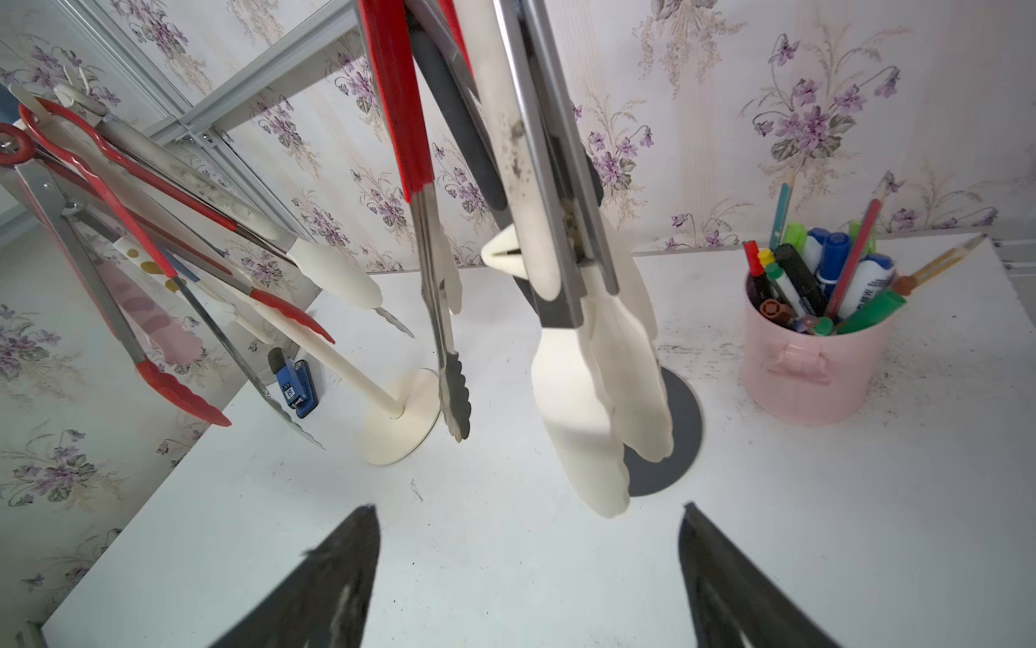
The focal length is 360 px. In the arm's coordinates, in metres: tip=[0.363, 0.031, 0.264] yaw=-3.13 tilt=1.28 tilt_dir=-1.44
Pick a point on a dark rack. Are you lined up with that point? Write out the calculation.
Dark rack: pixel (686, 414)
Going straight down, the gripper lands: below the picture
Gap right in the picture ~ 0.070 m
Gap up in the picture ~ 0.165 m
Picture right, in the arm's axes = (cos(yaw), sin(yaw)) = (cos(-3.13), sin(-3.13)) = (-1.000, -0.012)
Picture up, in the arm's axes = (-sin(yaw), cos(yaw)) = (0.012, -1.000)
Move = gap right * picture right + gap up * picture up = 0.070 * (-1.000, -0.012) + 0.165 * (0.012, -1.000) = (-0.068, -0.166) m
New position = tip + move = (0.363, 0.031) + (-0.068, -0.166) = (0.295, -0.135) m
Length of the move = sqrt((-0.068)**2 + (-0.166)**2) = 0.179 m
Lined up (within 0.02 m)? 0.179 >= 0.02, so no
